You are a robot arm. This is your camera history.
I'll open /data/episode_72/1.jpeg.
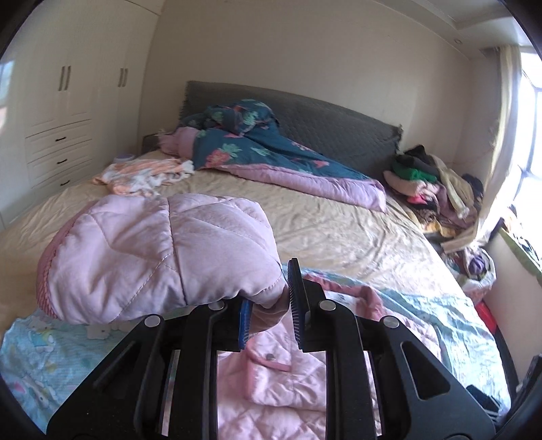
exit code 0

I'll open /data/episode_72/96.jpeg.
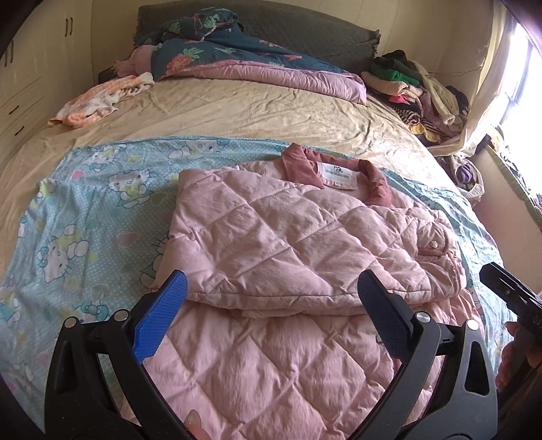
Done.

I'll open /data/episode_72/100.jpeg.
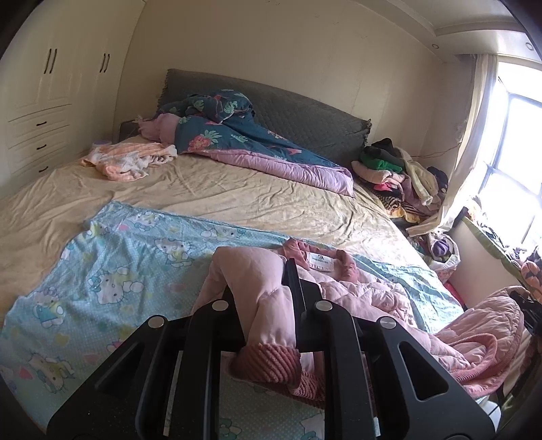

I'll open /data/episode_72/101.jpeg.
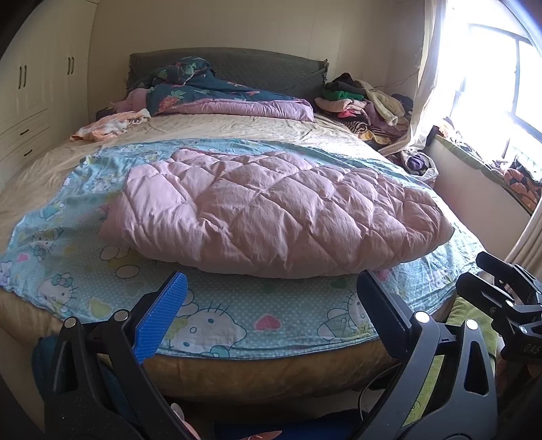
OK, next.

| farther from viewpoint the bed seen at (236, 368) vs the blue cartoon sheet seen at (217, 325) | The blue cartoon sheet |
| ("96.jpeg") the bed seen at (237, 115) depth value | 1.9 feet |
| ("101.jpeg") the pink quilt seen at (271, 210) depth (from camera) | 0.8 feet |
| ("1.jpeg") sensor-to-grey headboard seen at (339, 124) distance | 5.6 feet |
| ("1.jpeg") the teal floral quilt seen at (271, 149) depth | 4.3 feet |
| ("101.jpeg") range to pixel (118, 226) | 0.6 feet |
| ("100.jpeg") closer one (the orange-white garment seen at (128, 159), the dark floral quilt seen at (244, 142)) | The orange-white garment |
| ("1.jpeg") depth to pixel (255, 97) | 5.6 feet |
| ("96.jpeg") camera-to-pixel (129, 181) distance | 1.0 feet |
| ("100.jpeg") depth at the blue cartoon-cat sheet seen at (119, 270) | 1.2 feet |
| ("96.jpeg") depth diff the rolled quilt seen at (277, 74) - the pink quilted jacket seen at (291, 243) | 2.1 feet |
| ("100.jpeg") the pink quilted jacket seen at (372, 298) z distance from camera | 1.4 feet |
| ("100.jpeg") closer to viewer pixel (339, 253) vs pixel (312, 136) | Pixel (339, 253) |
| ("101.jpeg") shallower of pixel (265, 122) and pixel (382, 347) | Pixel (382, 347) |
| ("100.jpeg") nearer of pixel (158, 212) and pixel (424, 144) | Pixel (158, 212) |
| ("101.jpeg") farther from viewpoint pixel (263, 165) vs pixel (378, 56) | Pixel (378, 56) |
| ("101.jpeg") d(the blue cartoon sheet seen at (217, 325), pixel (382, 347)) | 0.8 feet |
